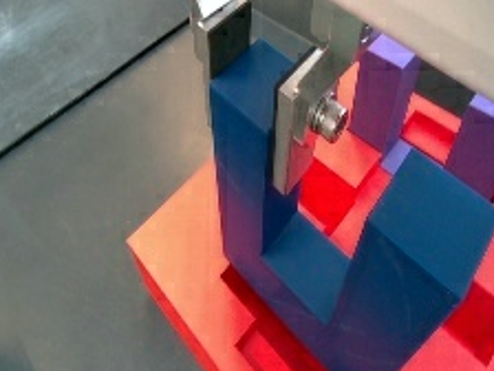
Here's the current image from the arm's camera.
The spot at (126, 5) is 0.04 m above the table.
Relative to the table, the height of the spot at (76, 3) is 0.05 m.
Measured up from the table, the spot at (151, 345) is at 0.00 m.
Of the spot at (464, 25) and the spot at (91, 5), the spot at (91, 5) is lower.
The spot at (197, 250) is 0.05 m above the table.
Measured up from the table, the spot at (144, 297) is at 0.00 m.
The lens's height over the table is 0.24 m.
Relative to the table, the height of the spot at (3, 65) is 0.05 m.
